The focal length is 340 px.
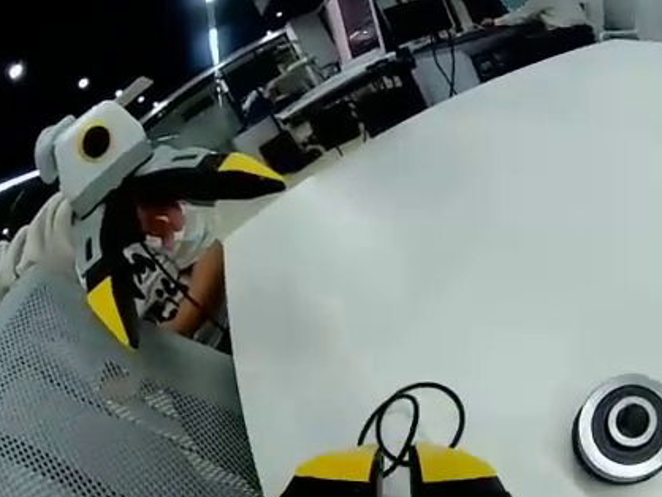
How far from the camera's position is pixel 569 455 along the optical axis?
8.4 centimetres

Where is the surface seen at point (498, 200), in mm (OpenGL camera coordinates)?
(128, 41, -236)

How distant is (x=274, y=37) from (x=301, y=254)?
213.75 inches

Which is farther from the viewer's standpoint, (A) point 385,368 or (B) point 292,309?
(B) point 292,309

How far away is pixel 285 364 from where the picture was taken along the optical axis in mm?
214

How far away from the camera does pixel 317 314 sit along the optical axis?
239 mm

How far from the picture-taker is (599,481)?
0.223ft

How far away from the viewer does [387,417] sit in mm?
145

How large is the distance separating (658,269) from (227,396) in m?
0.30

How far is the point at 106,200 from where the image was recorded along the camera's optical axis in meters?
0.21

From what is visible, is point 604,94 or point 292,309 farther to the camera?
point 604,94

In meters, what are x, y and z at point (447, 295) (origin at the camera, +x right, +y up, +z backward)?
(0.068, -0.027, -0.187)

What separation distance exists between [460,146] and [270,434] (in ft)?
1.13

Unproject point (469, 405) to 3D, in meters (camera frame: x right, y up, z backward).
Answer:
(0.060, -0.069, -0.127)

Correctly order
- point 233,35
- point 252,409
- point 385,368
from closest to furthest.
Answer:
point 385,368, point 252,409, point 233,35

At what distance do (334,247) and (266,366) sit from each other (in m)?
0.13

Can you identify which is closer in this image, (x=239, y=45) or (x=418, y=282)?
(x=418, y=282)

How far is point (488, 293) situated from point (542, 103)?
0.35 meters

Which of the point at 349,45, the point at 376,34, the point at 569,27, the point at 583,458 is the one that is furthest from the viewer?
the point at 569,27

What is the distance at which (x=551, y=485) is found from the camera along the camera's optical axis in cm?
7.9

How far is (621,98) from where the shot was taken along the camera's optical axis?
27.8 centimetres

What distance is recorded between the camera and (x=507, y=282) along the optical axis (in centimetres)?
17.0

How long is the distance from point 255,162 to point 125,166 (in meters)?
0.11
